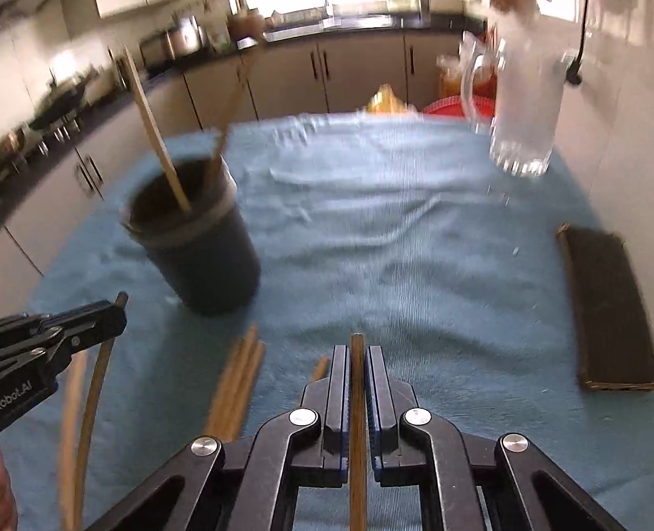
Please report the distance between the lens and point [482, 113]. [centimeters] 69
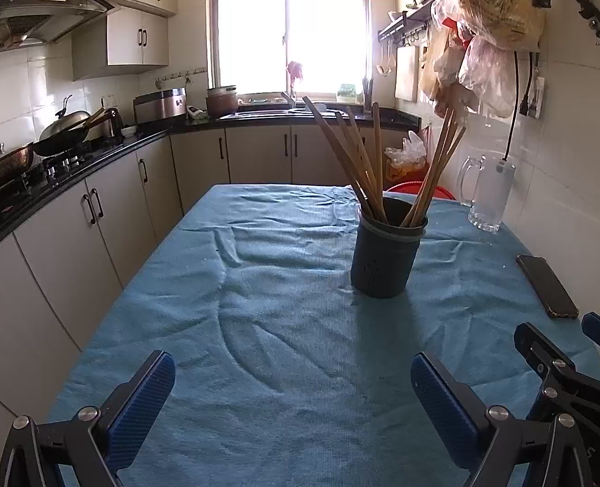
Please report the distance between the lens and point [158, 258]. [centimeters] 39
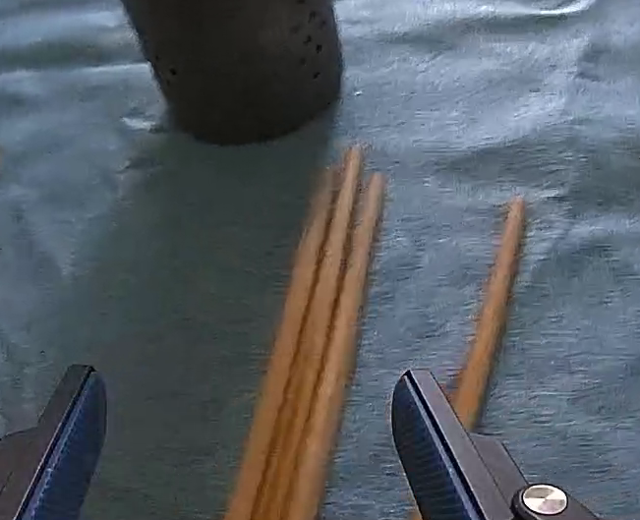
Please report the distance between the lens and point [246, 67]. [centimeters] 19
